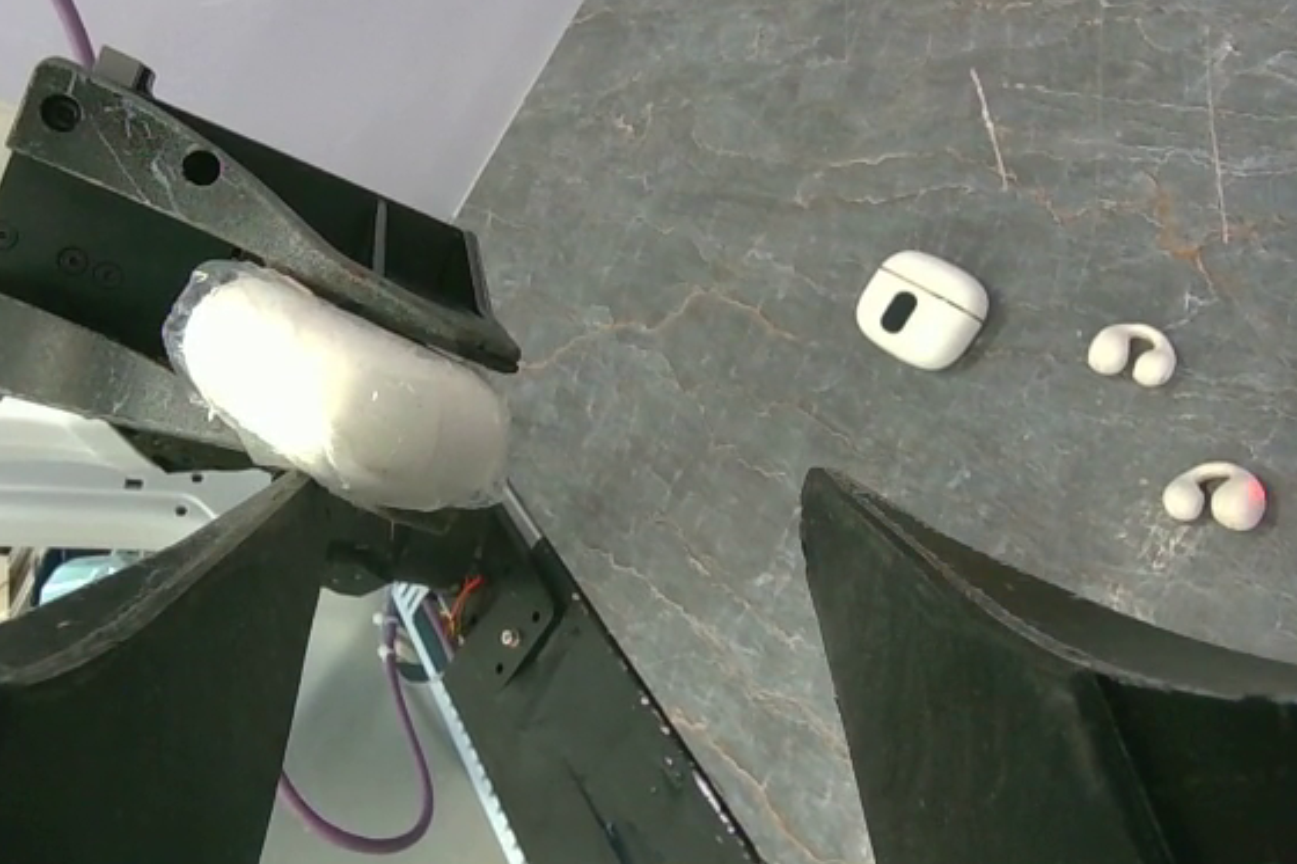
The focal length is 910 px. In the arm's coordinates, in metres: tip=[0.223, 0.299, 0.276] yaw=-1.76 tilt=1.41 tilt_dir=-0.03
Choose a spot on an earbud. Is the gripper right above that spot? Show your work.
Earbud: pixel (1237, 506)
Spot straight below the gripper: (1098, 661)
Offset right in the picture ≈ 0.057 m
Offset up in the picture ≈ 0.041 m
Picture right, in the arm's axes = (cos(yaw), sin(yaw)) = (cos(-1.76), sin(-1.76)) = (-0.188, -0.982)
Picture up, in the arm's axes = (-sin(yaw), cos(yaw)) = (0.982, -0.188)
Move = offset right · picture right + offset up · picture up = 0.057 · (-0.188, -0.982) + 0.041 · (0.982, -0.188) = (0.030, -0.064) m
Target = tip + move = (0.223, 0.299) + (0.030, -0.064) = (0.253, 0.235) m
Distance to move = √(0.030² + (-0.064)²) = 0.071 m
Lined up (within 0.02 m)? 0.071 ≥ 0.02, so no
